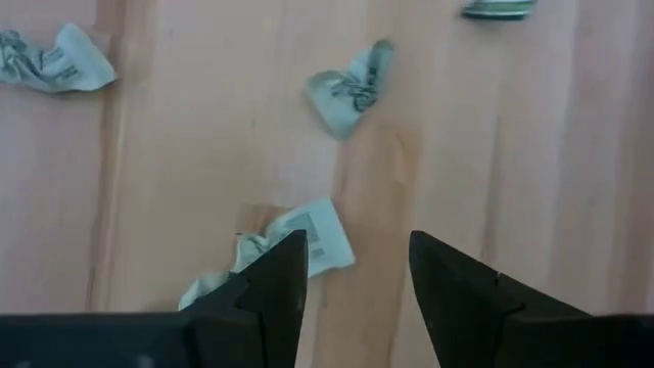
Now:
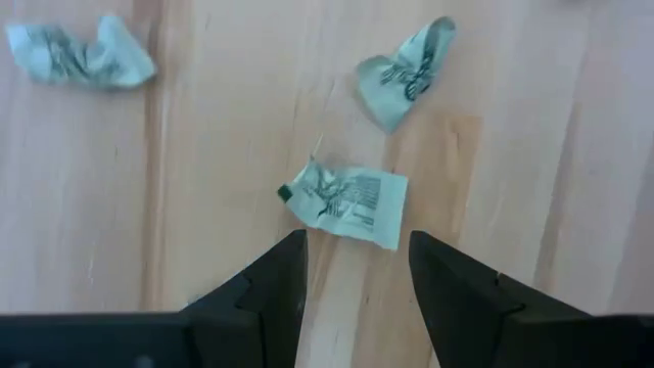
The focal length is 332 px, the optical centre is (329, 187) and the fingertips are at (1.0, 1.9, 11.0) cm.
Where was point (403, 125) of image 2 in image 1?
[353, 133]
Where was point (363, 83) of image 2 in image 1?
[315, 95]
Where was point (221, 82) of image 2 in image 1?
[180, 90]
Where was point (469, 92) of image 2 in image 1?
[410, 106]
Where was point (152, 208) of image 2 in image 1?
[104, 213]
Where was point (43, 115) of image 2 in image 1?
out of view
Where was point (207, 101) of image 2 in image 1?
[166, 108]
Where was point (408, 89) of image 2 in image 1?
[356, 101]
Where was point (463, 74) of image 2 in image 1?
[404, 90]
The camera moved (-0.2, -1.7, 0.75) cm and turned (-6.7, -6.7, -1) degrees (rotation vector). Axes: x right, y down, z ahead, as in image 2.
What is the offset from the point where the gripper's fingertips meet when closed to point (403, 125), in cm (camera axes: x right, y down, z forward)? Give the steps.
Match in image 1: (353, 133)
Lens distortion: small
Corrected for the turn = (353, 133) rotated by (6.7, 6.7, 1) degrees = (395, 92)
Shift in y = 92 - 125 = -33 px
Pixels from centre = 92 - 187 = -95 px
Depth = (focal length * move down - pixels from centre * move ahead) / shift = (332 * (-1.7) - (-95) * 0.75) / (-33) = (-564.4 - (-71.25)) / (-33) = -493.15 / (-33) = 14.9 cm
Right of the camera = (x - centre x) * depth / focal length = (403 - 329) * 14.9 / 332 = 3.3 cm
Down from the camera = (y - centre y) * depth / focal length = (125 - 187) * 14.9 / 332 = -2.8 cm
Offset = (right, down, depth) - fingertips = (3.3, -2.8, 14.9) - (1.0, 1.9, 11.0) = (2.3, -4.7, 3.9) cm
Between the fingers? no
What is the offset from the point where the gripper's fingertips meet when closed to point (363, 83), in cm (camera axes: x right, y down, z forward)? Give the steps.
Match in image 1: (315, 95)
Lens distortion: small
Corrected for the turn = (315, 95) rotated by (6.7, 6.7, 1) degrees = (356, 51)
Shift in y = 51 - 83 = -32 px
Pixels from centre = 51 - 187 = -136 px
Depth = (focal length * move down - pixels from centre * move ahead) / shift = (332 * (-1.7) - (-136) * 0.75) / (-32) = (-564.4 - (-102)) / (-32) = -462.4 / (-32) = 14.4 cm
Right of the camera = (x - centre x) * depth / focal length = (363 - 329) * 14.4 / 332 = 1.5 cm
Down from the camera = (y - centre y) * depth / focal length = (83 - 187) * 14.4 / 332 = -4.5 cm
Offset = (right, down, depth) - fingertips = (1.5, -4.5, 14.4) - (1.0, 1.9, 11.0) = (0.5, -6.4, 3.4) cm
Between the fingers? no
